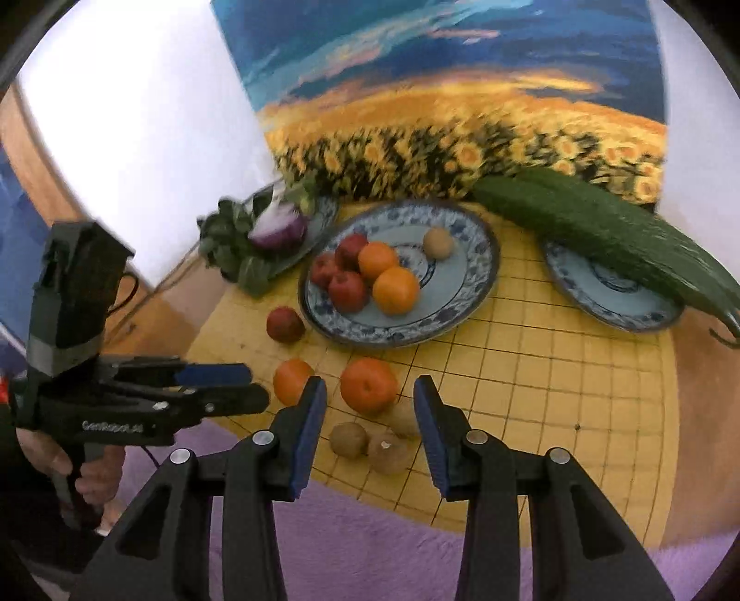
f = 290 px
Pixel 344,427 vs pixel 257,415: is the first one farther from the camera?
Answer: no
Compute the depth of pixel 302,325 in camera coordinates. No need to be exact.
Answer: The camera is 24 centimeters from pixel 302,325.
What's the camera's distance to pixel 559,440? No need to be exact.
Answer: Close to 13 centimeters.
What's the range from the camera to pixel 594,381? No need to be exact.
Answer: Close to 14 centimeters.
